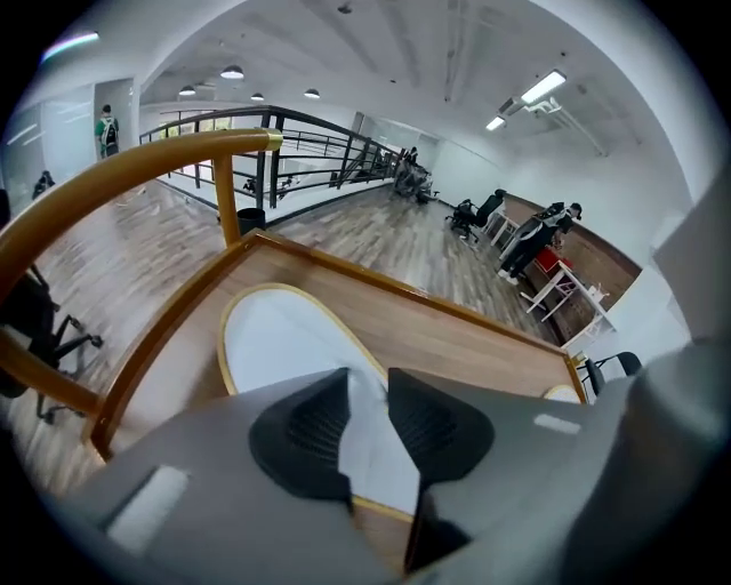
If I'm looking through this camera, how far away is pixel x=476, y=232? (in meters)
Depth: 3.896 m.
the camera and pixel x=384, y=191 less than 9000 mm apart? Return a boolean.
True
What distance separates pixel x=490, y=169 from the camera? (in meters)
Maybe 3.914 m.
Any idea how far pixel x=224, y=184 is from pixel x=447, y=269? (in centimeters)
Estimated: 197.3 cm.
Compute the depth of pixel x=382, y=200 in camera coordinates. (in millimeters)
3095 mm.
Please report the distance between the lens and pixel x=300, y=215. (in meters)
Somewhere near 1.731 m.
